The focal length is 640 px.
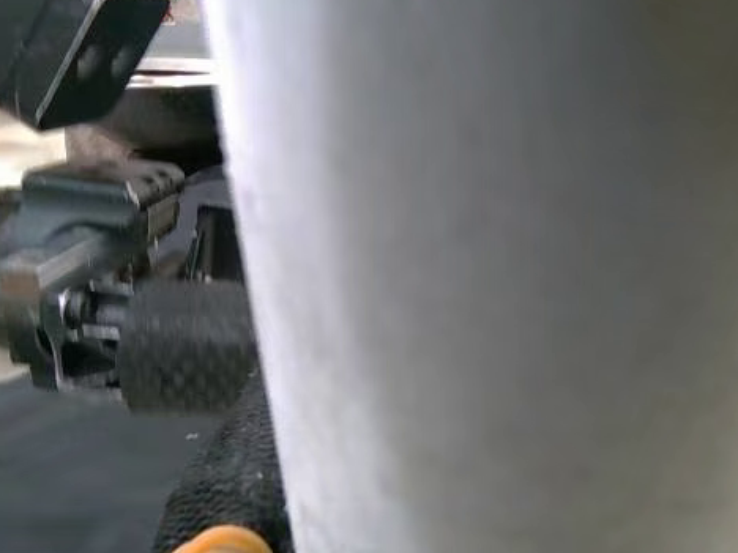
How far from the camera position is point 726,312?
0.142 feet

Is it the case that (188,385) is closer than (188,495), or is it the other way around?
(188,495)

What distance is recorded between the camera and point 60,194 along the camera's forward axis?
0.493ft

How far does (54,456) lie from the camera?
0.305 meters

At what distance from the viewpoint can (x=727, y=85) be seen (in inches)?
1.48

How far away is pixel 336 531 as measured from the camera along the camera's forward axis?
0.200 ft

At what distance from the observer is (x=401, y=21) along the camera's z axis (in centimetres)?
4.0

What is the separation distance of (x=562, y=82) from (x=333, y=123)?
1.6cm

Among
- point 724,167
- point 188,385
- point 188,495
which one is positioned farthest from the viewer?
point 188,385

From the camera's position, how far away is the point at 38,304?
5.18 inches

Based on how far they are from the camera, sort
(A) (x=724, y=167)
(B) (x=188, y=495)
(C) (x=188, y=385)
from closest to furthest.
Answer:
(A) (x=724, y=167), (B) (x=188, y=495), (C) (x=188, y=385)

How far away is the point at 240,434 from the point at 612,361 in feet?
0.154

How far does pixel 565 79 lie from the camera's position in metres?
0.039

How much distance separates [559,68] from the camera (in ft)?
0.128

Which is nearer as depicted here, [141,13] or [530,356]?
[530,356]

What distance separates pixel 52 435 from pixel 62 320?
21.5cm

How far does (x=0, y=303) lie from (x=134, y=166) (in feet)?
0.167

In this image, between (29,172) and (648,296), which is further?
(29,172)

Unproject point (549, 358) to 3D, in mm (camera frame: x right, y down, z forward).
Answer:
(13, 6, 46)

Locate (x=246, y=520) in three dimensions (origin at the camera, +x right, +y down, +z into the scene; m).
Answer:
(-0.013, 0.026, 0.068)

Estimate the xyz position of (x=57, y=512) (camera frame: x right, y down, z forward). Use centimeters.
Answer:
(-13.0, 9.9, 27.7)

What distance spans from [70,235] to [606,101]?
136 mm

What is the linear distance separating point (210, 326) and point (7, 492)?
215 mm
